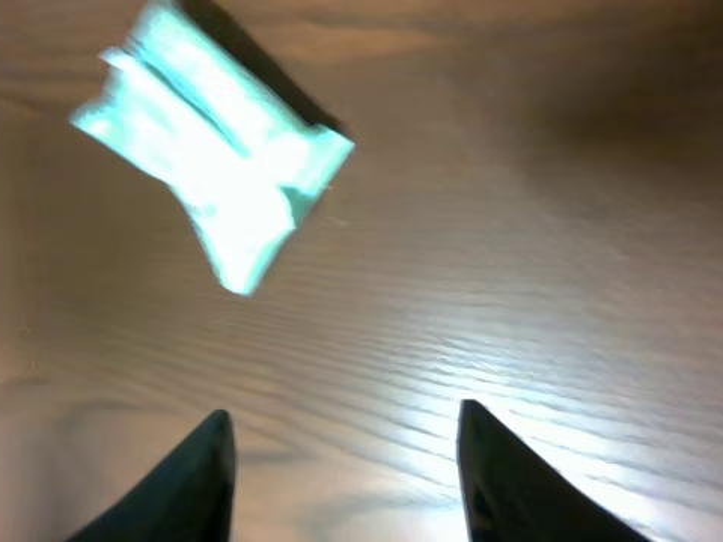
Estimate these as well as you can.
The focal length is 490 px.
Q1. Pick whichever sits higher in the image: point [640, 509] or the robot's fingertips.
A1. the robot's fingertips

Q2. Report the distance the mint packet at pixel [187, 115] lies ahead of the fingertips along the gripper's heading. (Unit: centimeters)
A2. approx. 15.1 cm

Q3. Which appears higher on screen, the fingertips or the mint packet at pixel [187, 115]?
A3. the mint packet at pixel [187, 115]

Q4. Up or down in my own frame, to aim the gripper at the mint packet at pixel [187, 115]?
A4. up

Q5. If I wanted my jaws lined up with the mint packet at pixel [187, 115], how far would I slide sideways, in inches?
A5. left: 2.6 in

